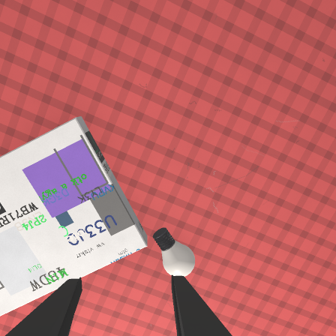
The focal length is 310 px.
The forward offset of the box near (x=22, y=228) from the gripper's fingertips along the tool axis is 4.6 in.
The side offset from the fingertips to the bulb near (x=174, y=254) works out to 1.2 in to the right.
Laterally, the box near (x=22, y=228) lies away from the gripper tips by 3.5 in to the left.
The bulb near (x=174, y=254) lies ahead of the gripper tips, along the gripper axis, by 4.5 in.
